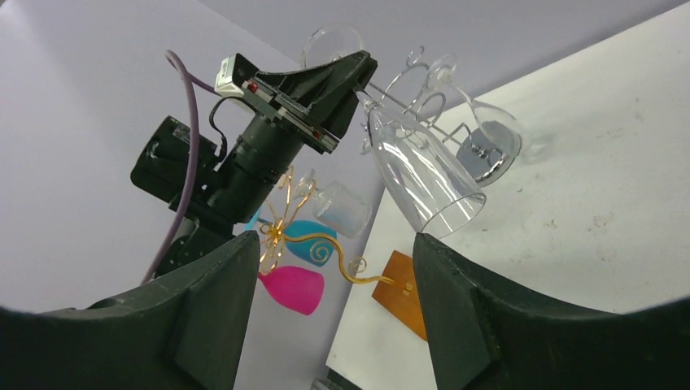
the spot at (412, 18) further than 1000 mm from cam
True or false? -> false
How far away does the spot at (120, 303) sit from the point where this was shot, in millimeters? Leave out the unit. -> 74
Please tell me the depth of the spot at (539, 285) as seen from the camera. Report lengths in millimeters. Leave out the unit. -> 505
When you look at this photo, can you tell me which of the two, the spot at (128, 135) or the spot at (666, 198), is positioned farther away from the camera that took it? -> spot at (128, 135)
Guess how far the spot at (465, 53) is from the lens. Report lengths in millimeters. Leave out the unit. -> 751
